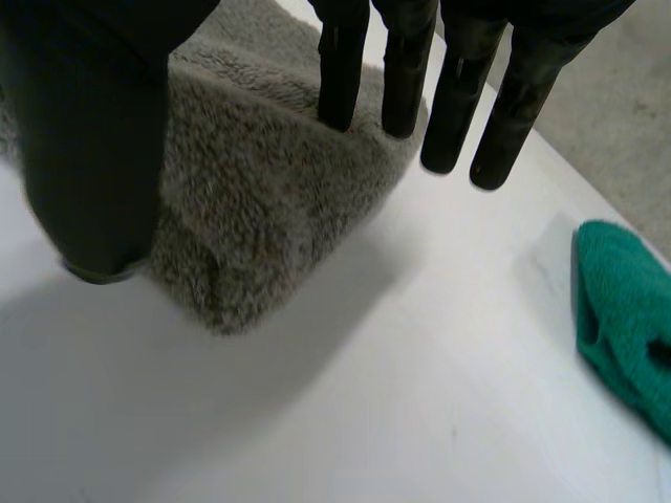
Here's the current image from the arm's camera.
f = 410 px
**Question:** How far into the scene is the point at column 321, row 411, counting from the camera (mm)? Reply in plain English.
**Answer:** The camera sees the point at column 321, row 411 at a depth of 147 millimetres.

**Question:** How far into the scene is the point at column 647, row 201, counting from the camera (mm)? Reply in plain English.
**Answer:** The camera sees the point at column 647, row 201 at a depth of 582 millimetres.

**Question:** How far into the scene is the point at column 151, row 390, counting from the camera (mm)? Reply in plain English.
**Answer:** The camera sees the point at column 151, row 390 at a depth of 123 millimetres.

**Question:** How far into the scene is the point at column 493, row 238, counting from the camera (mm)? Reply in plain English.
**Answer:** The camera sees the point at column 493, row 238 at a depth of 296 millimetres.

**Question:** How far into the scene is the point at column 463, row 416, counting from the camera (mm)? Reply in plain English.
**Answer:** The camera sees the point at column 463, row 416 at a depth of 181 millimetres.

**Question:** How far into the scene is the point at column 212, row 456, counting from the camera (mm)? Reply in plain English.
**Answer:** The camera sees the point at column 212, row 456 at a depth of 122 millimetres.

